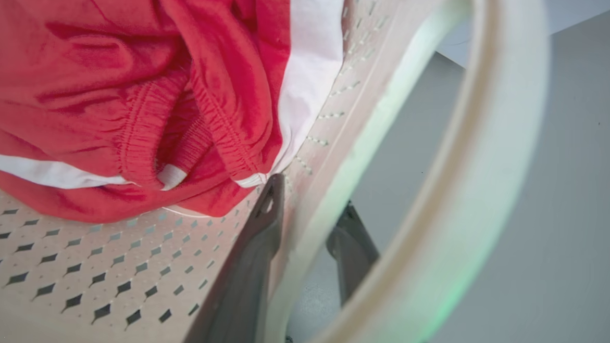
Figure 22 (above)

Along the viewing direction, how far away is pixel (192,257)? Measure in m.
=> 0.169 m or so.
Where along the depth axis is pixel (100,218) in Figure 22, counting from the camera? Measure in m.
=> Roughly 0.163 m.
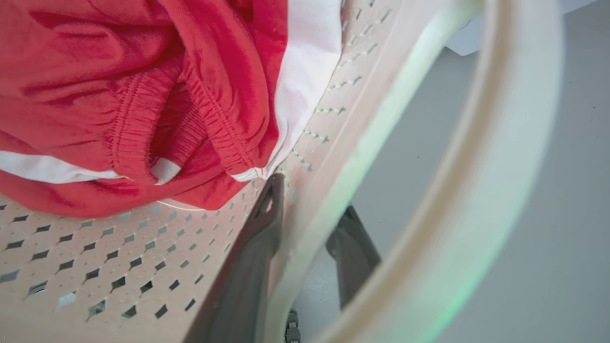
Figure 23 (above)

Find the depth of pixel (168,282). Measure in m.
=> Roughly 0.157 m.
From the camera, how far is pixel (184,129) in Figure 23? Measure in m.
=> About 0.165 m.
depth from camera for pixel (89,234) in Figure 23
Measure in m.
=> Roughly 0.163 m from the viewpoint.
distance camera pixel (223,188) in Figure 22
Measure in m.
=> Somewhere near 0.184 m.
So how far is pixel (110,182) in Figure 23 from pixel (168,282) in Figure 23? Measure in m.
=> Straight line: 0.075 m.
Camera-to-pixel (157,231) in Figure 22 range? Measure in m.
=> About 0.178 m.
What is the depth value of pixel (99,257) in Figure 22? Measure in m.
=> 0.153 m, roughly.
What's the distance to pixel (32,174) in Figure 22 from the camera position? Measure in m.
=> It's 0.142 m away.
